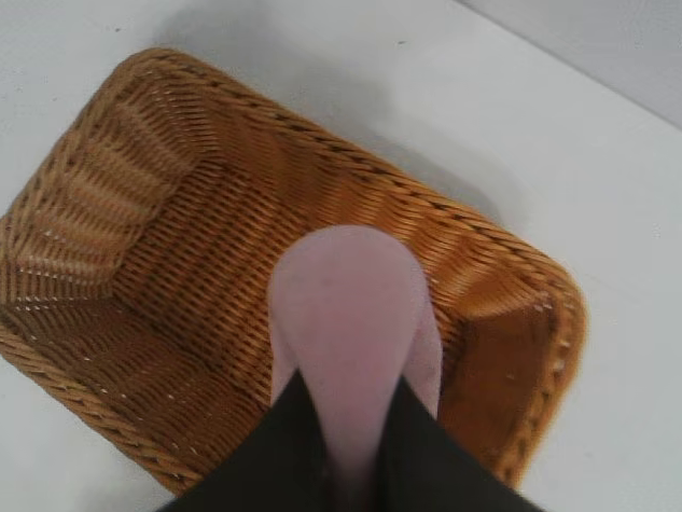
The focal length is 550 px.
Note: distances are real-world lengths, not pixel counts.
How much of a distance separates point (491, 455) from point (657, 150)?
9.05 inches

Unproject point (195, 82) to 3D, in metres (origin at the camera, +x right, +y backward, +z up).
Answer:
(-0.078, -0.298, 0.094)

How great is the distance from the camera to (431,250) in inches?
12.23

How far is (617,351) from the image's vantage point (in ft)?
1.103

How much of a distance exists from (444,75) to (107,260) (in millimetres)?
253

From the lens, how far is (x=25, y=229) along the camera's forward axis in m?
0.299

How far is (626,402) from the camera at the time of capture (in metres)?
0.331

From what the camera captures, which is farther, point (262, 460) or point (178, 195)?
point (178, 195)

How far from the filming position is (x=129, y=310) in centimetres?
35.5

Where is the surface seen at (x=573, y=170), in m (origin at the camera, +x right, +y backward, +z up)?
(0.151, -0.360, 0.055)

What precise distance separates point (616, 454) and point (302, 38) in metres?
0.333

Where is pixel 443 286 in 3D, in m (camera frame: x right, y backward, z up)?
(0.061, -0.331, -0.018)

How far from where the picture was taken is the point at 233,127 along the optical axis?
1.047 feet

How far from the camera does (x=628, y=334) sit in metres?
0.338

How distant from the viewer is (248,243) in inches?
14.00

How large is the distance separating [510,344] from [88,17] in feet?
1.195

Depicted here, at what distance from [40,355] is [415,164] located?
0.800 ft

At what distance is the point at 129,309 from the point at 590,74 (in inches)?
13.33

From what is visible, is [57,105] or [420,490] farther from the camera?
[57,105]

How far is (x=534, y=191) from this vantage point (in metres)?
0.359

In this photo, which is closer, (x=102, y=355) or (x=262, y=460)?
(x=262, y=460)
